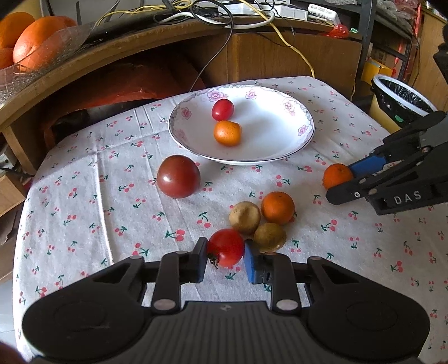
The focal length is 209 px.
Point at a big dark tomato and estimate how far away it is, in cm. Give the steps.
Pixel: (178, 176)
Endpoints: (156, 176), (200, 176)
Apparent span = 200 − 156 = 44 px
Real span ≈ 4.2 cm
Distance from the camera = focal length × real span ÷ apparent span = 209 × 4.2 ÷ 44 = 20.0 cm
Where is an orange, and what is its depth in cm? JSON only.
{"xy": [278, 207], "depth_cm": 17.4}
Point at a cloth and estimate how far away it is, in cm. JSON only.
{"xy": [84, 196], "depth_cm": 20.9}
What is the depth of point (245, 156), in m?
0.235
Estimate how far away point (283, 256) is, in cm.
9.9
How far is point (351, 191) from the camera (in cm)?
16.3
